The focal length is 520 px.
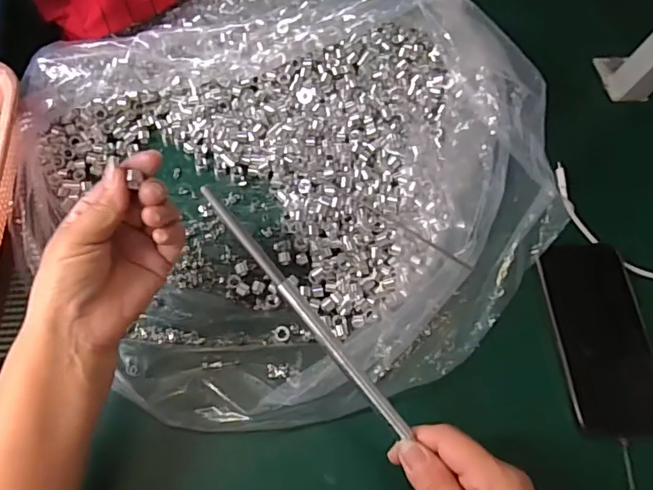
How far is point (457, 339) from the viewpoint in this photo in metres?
0.440

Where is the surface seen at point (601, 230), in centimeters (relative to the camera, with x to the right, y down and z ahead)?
(29.5, -1.8, 60.2)

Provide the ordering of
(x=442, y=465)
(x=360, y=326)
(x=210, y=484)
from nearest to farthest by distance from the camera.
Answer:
1. (x=442, y=465)
2. (x=210, y=484)
3. (x=360, y=326)

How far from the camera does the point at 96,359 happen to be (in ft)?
1.053

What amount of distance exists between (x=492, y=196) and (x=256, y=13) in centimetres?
29.5

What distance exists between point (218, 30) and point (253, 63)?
5.0cm

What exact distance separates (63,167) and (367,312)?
309 mm

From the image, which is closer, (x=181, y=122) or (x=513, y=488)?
(x=513, y=488)

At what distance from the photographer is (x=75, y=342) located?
313 mm

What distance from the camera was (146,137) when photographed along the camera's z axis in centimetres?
49.1

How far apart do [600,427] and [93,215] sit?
414 millimetres

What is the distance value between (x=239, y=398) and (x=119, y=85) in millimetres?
315

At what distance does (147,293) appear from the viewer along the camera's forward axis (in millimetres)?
346

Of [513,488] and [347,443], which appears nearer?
[513,488]

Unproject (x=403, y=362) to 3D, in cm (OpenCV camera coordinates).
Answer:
(6.2, 9.6, 44.7)

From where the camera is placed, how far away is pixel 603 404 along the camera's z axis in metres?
0.451

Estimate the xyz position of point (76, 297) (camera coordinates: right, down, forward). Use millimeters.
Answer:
(-156, 33, 310)

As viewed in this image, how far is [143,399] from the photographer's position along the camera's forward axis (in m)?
0.399

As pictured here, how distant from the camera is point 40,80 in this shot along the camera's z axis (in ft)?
1.524

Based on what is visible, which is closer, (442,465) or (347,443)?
(442,465)

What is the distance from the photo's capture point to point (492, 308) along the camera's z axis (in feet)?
1.452

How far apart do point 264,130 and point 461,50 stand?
0.657 ft

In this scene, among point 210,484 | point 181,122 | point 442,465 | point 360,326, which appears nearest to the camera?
point 442,465
